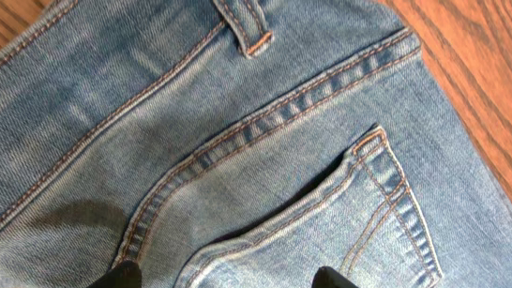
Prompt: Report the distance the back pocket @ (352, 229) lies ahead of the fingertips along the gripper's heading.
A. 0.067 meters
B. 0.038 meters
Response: A

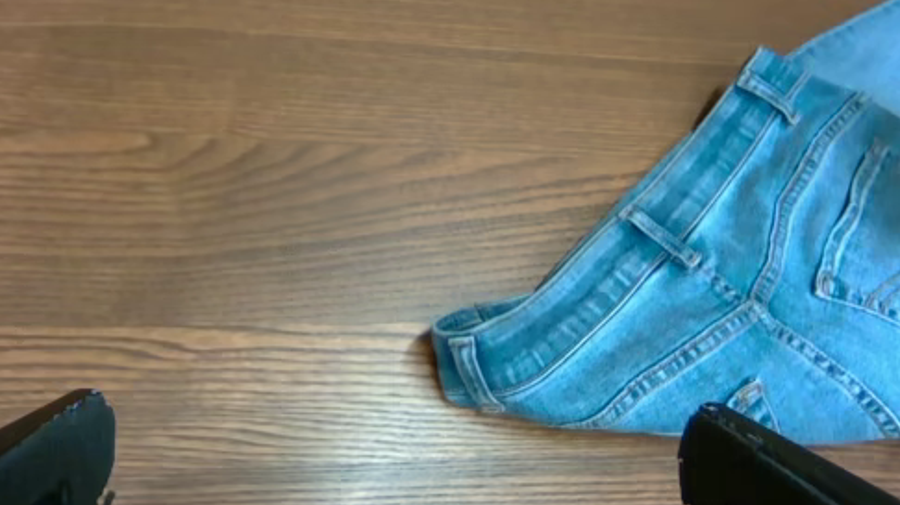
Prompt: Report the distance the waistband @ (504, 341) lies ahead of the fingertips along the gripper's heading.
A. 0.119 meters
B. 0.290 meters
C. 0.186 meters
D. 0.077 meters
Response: C

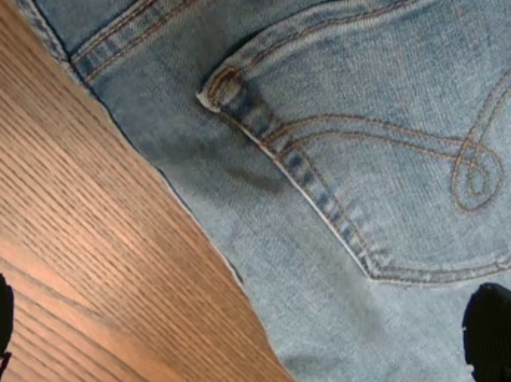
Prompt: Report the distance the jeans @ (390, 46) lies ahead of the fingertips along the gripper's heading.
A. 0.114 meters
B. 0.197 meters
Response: A

